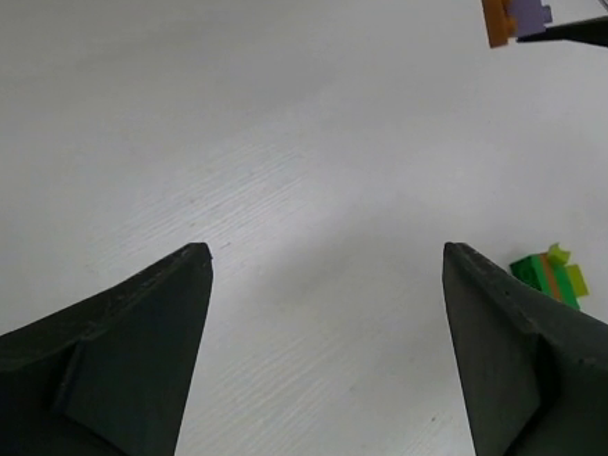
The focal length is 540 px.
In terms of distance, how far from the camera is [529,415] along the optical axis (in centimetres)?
7.8

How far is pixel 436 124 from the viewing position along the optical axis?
552mm

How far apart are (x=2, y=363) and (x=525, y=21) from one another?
0.30 meters

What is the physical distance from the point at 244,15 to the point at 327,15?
9.1 centimetres

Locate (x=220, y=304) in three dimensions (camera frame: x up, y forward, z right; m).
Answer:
(-0.056, 0.412, -0.061)

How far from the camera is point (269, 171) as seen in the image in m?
0.46

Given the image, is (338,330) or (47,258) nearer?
(47,258)

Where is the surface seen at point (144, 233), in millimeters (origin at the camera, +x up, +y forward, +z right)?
(-4, 410, -117)

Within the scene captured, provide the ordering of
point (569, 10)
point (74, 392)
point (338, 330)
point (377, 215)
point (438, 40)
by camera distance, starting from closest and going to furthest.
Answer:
point (74, 392) → point (338, 330) → point (377, 215) → point (438, 40) → point (569, 10)

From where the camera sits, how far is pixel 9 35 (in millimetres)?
425

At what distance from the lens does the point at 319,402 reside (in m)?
0.41

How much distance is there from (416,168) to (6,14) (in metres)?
0.37

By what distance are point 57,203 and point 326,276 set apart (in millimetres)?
208

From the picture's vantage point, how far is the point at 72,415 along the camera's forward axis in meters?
0.08

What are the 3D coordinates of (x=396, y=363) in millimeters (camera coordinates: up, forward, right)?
(-110, 445, 76)

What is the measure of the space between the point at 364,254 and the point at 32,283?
25.2cm

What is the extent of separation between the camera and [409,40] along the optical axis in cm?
58.2

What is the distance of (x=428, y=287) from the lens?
0.48 meters

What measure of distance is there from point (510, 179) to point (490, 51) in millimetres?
171

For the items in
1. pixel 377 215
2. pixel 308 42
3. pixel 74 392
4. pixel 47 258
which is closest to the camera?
pixel 74 392

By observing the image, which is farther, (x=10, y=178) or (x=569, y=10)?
(x=569, y=10)

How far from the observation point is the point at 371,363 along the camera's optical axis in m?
0.44

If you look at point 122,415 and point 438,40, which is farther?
point 438,40
